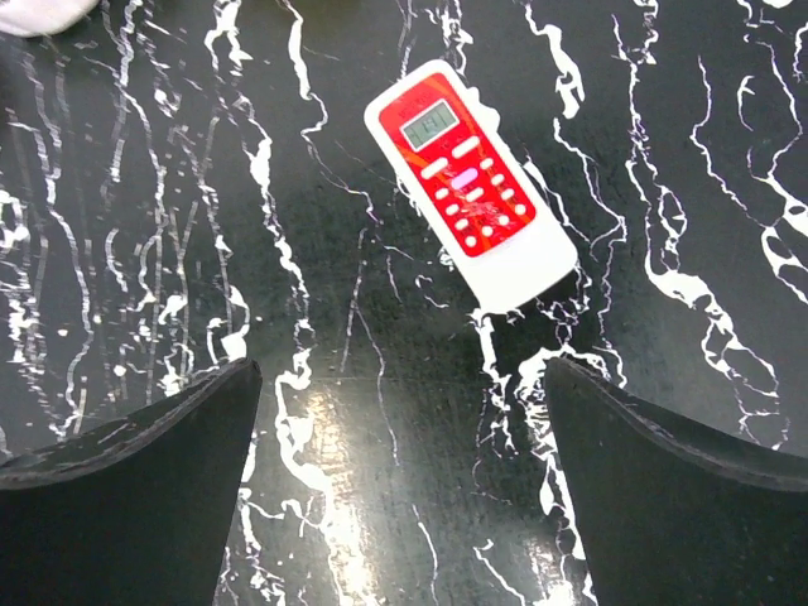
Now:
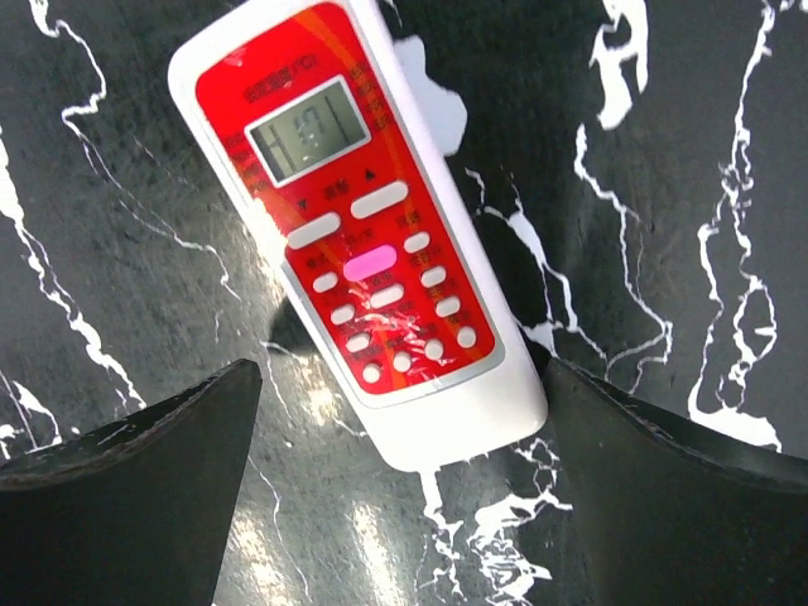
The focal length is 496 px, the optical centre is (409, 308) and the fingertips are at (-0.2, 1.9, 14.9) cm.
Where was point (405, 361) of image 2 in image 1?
[489, 230]
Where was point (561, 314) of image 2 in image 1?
[558, 216]
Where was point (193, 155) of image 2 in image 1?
[364, 147]
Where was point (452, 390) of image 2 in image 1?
[516, 243]
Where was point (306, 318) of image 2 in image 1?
[430, 215]
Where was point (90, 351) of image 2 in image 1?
[282, 261]
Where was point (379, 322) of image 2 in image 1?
[472, 210]
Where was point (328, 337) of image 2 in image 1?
[444, 224]
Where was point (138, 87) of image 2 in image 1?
[343, 119]
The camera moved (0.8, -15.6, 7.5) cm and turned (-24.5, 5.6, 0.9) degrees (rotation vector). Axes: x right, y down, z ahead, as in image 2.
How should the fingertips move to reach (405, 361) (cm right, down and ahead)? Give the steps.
In image 1: (489, 230)
Lens distortion: small
Without the rotation = (489, 230) rotated by (24.5, -5.6, -0.9) degrees = (446, -18)
Disparity in y = -18 - 361 = -379 px
Pixels from centre = -18 - 308 = -326 px
Depth = (focal length · move down - pixels from centre · move ahead) / disparity = (496 · (-15.6) - (-326) · 7.5) / (-379) = (-7737.6 - (-2445)) / (-379) = -5292.6 / (-379) = 14.0 cm
Right of the camera = (x - centre x) · depth / focal length = (405 - 409) · 14.0 / 496 = -0.1 cm
Down from the camera = (y - centre y) · depth / focal length = (361 - 308) · 14.0 / 496 = 1.5 cm
From the fingertips = (right, down, depth) - fingertips = (-0.1, 1.5, 14.0) - (-0.2, 1.9, 14.9) = (0.1, -0.4, -0.9) cm
Would closing now pinch that exact spot? yes
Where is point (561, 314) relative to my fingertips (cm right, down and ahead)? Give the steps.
In image 1: (558, 216)
Lens distortion: small
Without the rotation = (558, 216) rotated by (24.5, -5.6, -0.9) degrees = (526, -36)
Disparity in y = -36 - 314 = -350 px
Pixels from centre = -36 - 308 = -344 px
Depth = (focal length · move down - pixels from centre · move ahead) / disparity = (496 · (-15.6) - (-344) · 7.5) / (-350) = (-7737.6 - (-2580)) / (-350) = -5157.6 / (-350) = 14.7 cm
Right of the camera = (x - centre x) · depth / focal length = (561 - 409) · 14.7 / 496 = 4.5 cm
Down from the camera = (y - centre y) · depth / focal length = (314 - 308) · 14.7 / 496 = 0.2 cm
From the fingertips = (right, down, depth) - fingertips = (4.5, 0.2, 14.7) - (-0.2, 1.9, 14.9) = (4.7, -1.7, -0.2) cm
Would closing now pinch that exact spot? maybe
